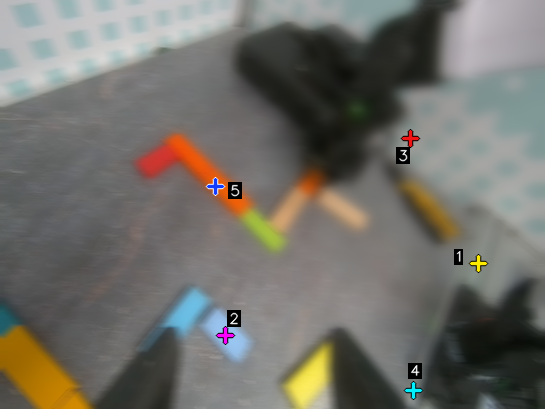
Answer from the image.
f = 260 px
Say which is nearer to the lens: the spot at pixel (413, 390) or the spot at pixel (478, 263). spot at pixel (413, 390)
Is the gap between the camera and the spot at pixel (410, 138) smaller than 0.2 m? no
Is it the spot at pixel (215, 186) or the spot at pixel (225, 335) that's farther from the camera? spot at pixel (215, 186)
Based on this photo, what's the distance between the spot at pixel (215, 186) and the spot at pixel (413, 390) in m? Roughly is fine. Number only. 0.38
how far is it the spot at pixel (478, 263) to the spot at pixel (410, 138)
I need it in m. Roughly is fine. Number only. 0.27
